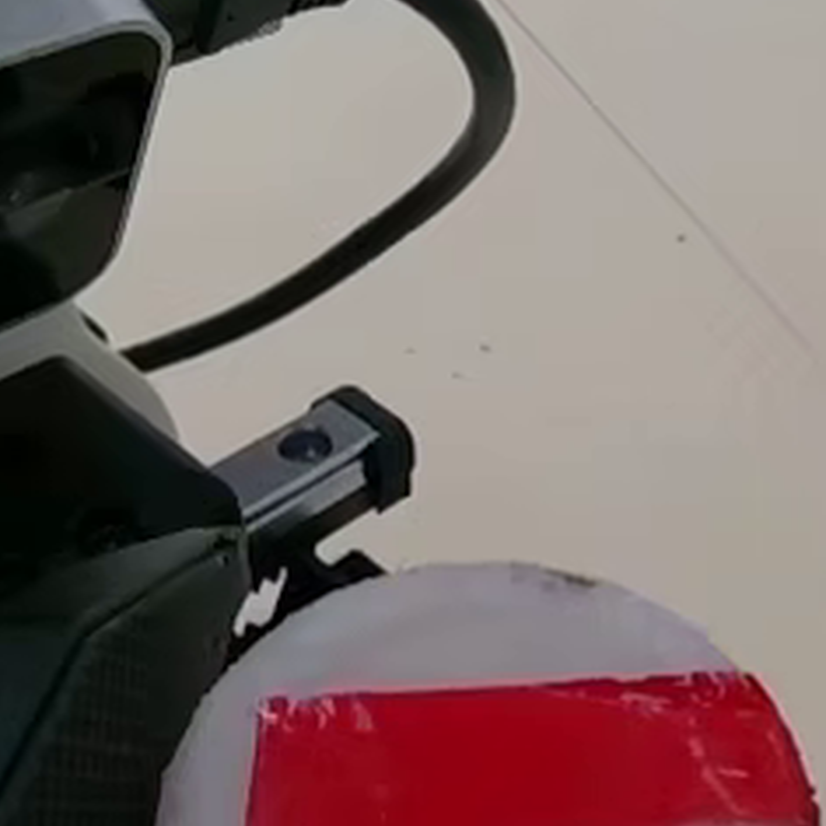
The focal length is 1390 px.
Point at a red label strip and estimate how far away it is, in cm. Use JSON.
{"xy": [365, 775], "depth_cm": 8.3}
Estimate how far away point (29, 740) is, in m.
0.07
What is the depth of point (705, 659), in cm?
9.4
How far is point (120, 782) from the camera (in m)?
0.08
